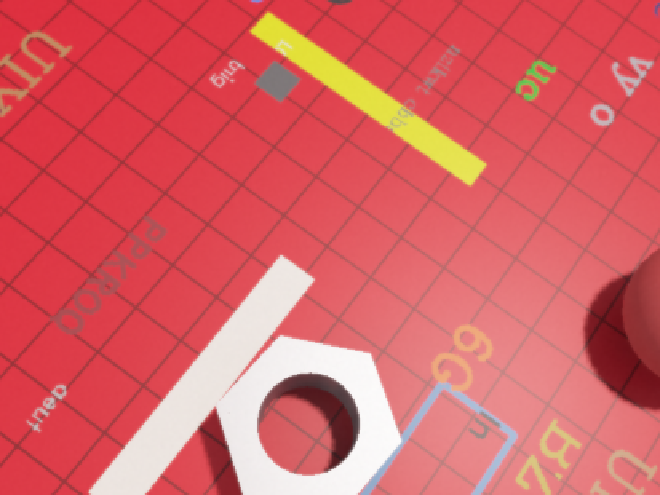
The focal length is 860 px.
* **far object point (588, 5) vs the nut located at (330, 377):** point (588, 5)
* **point (357, 170) depth from viewpoint:** 24.7 centimeters
* **closer one (point (347, 494), point (334, 144)):** point (347, 494)
* **spatial distance point (347, 494) to the nut located at (330, 377):** 2.8 centimeters
* **point (419, 484) range from camera:** 21.9 centimeters
* **point (652, 85)/point (128, 364) farther from lens:** point (652, 85)
* **true distance point (357, 170) to point (419, 484):** 8.9 centimeters
